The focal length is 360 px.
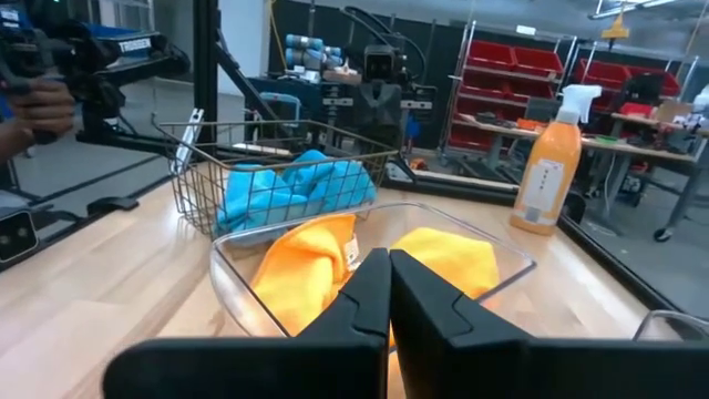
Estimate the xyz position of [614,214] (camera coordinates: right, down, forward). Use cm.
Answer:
(251.5, 12.6, 348.0)

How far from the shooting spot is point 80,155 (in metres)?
3.202

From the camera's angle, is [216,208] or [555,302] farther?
[216,208]

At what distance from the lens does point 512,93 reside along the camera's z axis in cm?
373.0

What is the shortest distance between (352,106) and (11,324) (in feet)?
1.512

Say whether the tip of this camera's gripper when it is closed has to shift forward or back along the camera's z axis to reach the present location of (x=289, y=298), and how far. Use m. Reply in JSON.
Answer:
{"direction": "forward", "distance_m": 0.133}

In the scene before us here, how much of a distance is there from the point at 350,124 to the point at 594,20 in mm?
4478

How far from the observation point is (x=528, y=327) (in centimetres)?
38.2

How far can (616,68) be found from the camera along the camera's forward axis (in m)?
3.790

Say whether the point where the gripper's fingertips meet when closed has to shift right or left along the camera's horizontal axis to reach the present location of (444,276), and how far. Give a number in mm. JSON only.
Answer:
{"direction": "right", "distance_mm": 60}

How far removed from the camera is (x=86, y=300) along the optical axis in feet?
1.073

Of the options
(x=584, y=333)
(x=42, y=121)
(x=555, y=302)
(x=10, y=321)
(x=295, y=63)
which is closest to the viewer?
(x=10, y=321)

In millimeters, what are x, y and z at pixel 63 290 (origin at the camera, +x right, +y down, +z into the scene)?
(-277, 84, 335)

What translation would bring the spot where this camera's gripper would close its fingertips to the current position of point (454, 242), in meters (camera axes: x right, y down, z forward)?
(0.075, 0.017, 0.207)

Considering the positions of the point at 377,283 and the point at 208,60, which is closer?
the point at 377,283

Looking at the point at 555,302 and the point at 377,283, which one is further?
the point at 555,302

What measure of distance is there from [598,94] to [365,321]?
0.626 m

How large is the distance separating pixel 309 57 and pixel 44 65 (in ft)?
7.688

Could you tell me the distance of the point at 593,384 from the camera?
1.43 inches

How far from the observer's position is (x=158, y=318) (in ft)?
1.045

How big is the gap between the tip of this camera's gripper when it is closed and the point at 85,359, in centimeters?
28.6

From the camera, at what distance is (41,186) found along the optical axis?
249.6 centimetres

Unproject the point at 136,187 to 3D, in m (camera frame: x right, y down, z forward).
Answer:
(-0.355, -0.022, 0.575)

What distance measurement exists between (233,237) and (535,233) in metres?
0.541

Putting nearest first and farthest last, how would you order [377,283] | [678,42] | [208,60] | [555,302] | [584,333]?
1. [377,283]
2. [584,333]
3. [555,302]
4. [208,60]
5. [678,42]

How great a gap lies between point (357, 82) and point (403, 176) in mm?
262

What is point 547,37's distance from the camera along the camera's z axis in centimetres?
385.1
